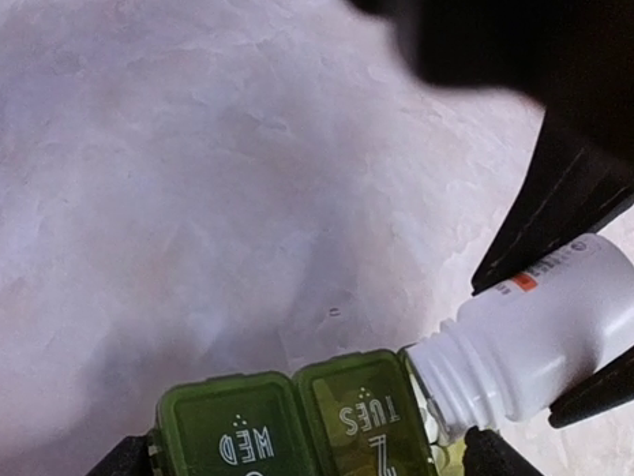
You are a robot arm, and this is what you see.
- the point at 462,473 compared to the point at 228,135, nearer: The point at 462,473
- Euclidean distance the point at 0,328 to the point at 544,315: 5 inches
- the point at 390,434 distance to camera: 4 inches
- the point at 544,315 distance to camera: 4 inches
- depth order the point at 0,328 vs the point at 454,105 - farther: The point at 454,105
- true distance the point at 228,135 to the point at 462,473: 5 inches
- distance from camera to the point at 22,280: 4 inches
